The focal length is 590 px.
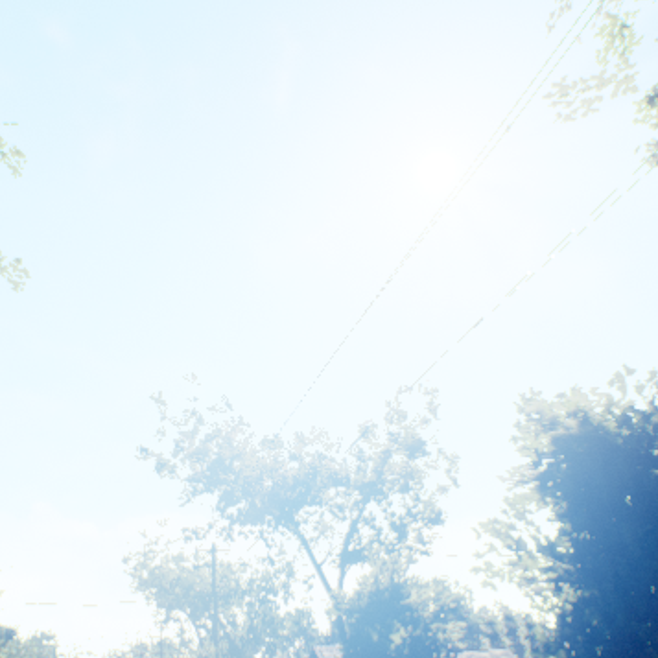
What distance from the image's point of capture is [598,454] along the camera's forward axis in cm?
743

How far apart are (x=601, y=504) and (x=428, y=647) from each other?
7705 mm

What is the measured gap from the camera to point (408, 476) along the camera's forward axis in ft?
112

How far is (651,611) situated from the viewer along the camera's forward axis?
21.5 ft

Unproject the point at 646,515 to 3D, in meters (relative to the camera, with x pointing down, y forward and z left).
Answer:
(2.32, 7.23, -3.79)

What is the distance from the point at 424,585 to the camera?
45.8ft

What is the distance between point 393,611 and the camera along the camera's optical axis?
13765 mm

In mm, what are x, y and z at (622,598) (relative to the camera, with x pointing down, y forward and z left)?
(3100, 6613, -3292)

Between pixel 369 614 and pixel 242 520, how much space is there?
21248 millimetres

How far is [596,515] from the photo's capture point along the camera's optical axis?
23.2ft

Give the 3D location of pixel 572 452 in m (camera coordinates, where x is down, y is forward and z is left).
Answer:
(1.78, 8.26, -3.30)

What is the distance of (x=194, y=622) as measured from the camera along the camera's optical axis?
6295 centimetres

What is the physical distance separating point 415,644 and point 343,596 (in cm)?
216

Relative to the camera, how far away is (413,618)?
41.9 feet

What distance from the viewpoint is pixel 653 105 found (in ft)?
30.9
